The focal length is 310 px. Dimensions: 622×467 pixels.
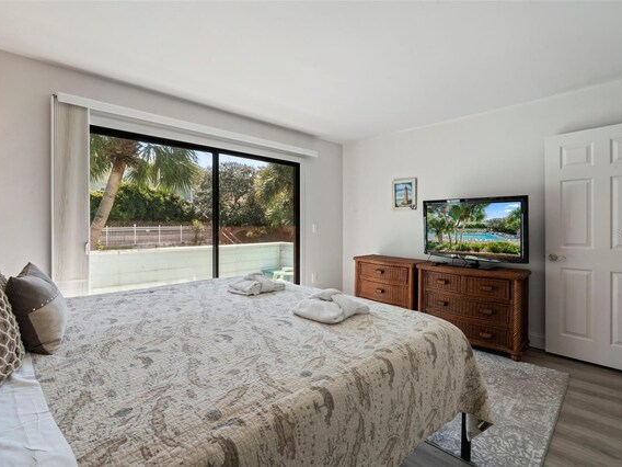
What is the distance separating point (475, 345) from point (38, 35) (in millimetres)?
4305

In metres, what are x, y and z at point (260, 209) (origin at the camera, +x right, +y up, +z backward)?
(-0.66, 0.30, -4.04)

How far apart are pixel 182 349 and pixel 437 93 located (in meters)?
3.02

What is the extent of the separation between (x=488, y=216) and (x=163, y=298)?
3.00 meters

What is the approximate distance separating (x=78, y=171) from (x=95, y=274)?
915mm

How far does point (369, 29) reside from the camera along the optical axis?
6.57 feet

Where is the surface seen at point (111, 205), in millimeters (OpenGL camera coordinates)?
(-1835, 256, -2841)

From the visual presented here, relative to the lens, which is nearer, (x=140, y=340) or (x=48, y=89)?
(x=140, y=340)

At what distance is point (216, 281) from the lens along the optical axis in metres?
2.65

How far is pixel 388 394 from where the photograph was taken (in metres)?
1.15

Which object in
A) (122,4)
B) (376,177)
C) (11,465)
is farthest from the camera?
(376,177)

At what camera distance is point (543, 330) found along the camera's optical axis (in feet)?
10.4

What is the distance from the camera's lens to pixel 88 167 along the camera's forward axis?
2.54 m

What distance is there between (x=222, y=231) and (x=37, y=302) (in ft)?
7.97

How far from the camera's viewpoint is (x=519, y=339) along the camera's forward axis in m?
2.87

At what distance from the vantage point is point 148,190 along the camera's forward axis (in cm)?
304

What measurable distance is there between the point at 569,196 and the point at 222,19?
320cm

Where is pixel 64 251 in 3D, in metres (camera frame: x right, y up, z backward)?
(-1.95, -0.14, -2.43)

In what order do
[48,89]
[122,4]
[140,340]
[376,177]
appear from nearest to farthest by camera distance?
[140,340] < [122,4] < [48,89] < [376,177]

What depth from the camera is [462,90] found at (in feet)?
9.60

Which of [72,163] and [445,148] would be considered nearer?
[72,163]

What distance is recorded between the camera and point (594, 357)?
280cm
